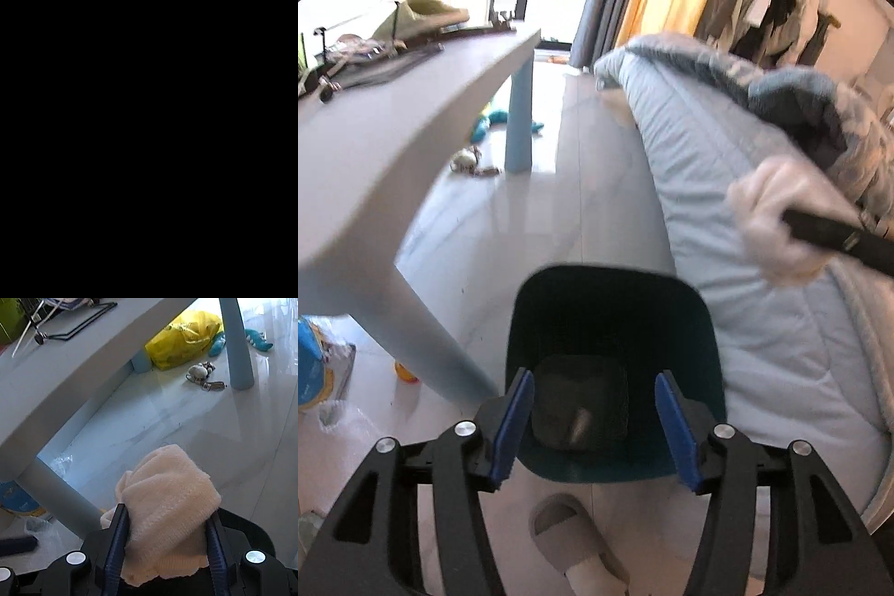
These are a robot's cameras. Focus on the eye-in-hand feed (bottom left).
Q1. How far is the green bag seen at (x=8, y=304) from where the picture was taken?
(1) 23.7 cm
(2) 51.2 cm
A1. 2

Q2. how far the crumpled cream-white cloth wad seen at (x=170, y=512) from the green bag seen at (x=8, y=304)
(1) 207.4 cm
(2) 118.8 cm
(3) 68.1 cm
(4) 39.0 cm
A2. 3

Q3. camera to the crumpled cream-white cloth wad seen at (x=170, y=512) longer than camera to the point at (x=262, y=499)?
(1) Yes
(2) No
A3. 2

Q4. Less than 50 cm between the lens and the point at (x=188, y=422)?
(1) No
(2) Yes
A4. 1

